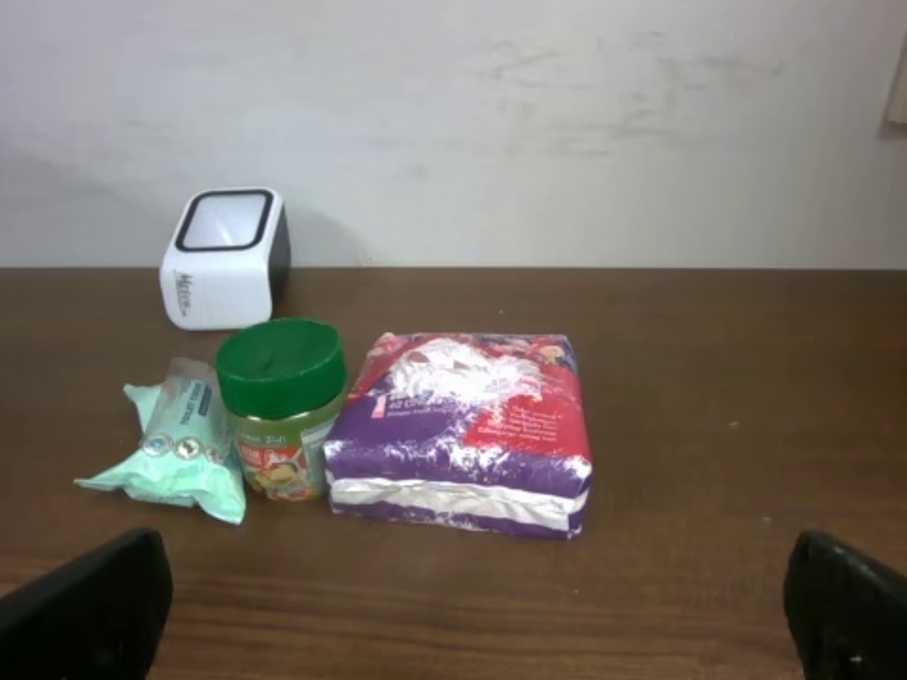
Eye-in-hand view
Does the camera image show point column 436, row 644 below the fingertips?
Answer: yes
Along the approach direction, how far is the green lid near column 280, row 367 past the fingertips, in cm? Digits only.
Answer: 20.2
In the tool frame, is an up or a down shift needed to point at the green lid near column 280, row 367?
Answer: down
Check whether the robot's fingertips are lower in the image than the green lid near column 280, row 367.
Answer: yes
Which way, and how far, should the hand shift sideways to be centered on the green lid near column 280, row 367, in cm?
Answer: left 9.7
